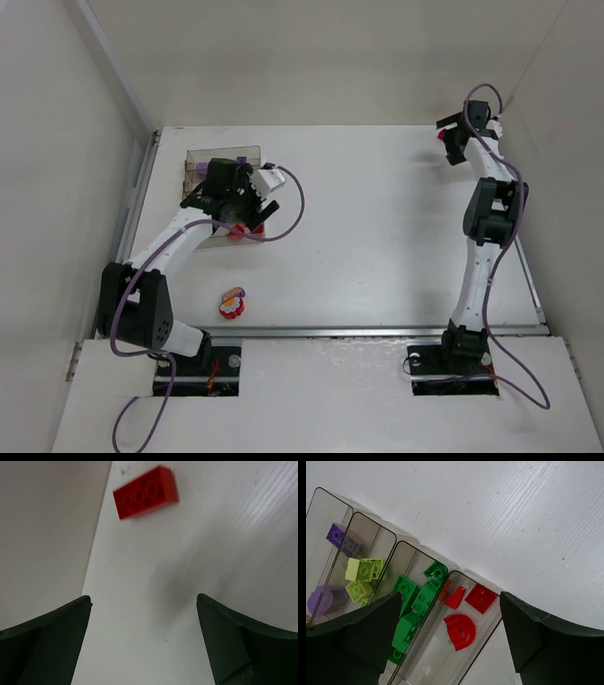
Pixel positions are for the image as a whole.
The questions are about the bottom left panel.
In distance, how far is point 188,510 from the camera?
0.180m

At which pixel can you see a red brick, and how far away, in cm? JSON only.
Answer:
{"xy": [145, 492], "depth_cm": 17.6}

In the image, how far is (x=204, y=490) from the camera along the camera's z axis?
0.167 metres

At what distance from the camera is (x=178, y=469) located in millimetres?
175

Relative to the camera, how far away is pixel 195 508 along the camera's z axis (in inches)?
6.92

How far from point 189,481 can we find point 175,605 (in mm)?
135

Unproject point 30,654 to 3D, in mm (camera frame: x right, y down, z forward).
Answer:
(-49, 33, 74)

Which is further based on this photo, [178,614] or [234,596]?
[178,614]

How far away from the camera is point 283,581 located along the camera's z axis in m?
0.149

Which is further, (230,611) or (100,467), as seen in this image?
(100,467)

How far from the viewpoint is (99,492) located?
232 mm

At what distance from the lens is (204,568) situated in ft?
0.613

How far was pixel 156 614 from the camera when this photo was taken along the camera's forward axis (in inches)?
9.61

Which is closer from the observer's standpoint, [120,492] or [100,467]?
[120,492]

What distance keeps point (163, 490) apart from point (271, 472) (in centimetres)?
8.5

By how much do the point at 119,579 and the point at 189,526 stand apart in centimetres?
13.1

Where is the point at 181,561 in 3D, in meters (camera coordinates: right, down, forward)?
(0.034, -0.014, 0.200)

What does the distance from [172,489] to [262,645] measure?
154mm
